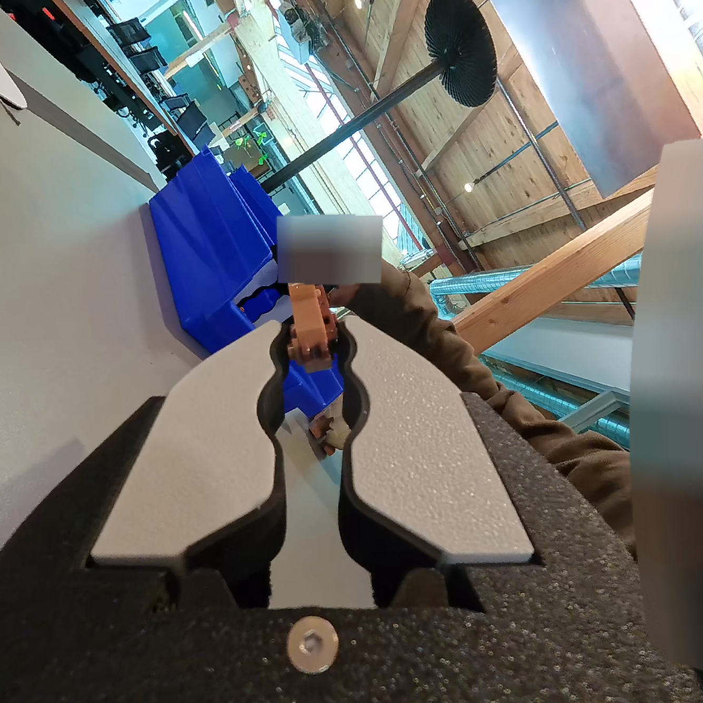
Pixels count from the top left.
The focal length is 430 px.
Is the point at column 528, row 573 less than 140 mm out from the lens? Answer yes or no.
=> Yes.
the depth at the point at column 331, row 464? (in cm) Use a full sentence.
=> The distance from the camera to the point at column 331, row 464 is 59.0 cm.
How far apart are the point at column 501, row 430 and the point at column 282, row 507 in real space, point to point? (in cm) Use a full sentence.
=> The direct distance between the point at column 501, row 430 and the point at column 282, row 507 works out to 4.6 cm.
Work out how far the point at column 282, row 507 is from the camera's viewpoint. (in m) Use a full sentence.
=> The estimated depth of the point at column 282, row 507 from the camera is 0.072 m.
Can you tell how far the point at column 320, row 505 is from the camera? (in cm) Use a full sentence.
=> In this image, the depth of the point at column 320, row 505 is roughly 42.6 cm.
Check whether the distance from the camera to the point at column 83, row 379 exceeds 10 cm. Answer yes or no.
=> Yes.
